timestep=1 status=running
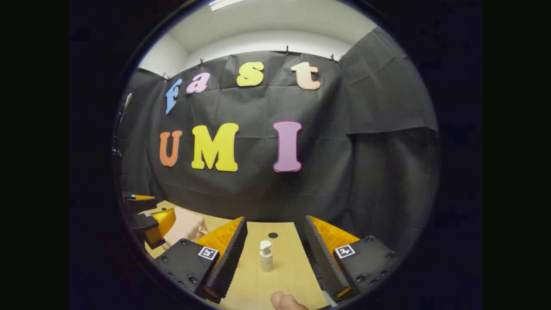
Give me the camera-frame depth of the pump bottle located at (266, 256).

36.9 cm

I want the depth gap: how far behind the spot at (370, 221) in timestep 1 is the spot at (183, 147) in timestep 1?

15.9 cm

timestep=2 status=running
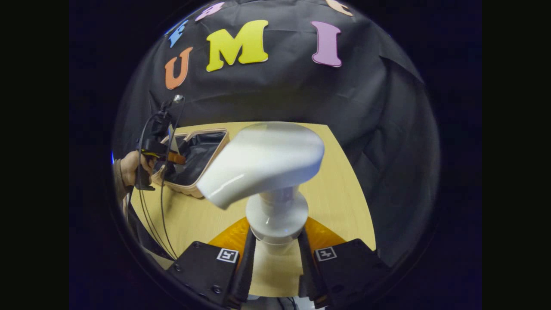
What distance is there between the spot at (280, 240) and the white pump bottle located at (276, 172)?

7.5 cm

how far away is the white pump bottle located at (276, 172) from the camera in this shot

5.3 cm

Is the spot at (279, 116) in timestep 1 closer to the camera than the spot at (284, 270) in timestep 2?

No

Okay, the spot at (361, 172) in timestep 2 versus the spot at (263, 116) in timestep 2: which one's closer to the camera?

The spot at (263, 116) in timestep 2

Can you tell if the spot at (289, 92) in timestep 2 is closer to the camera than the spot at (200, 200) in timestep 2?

No

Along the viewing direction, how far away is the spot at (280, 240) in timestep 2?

9.6 cm

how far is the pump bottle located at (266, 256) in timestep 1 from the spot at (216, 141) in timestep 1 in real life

70.9 cm

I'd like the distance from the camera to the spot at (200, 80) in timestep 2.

54.8 cm

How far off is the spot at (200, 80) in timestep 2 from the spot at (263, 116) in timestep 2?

44.5 cm

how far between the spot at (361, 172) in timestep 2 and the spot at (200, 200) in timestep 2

107.1 cm

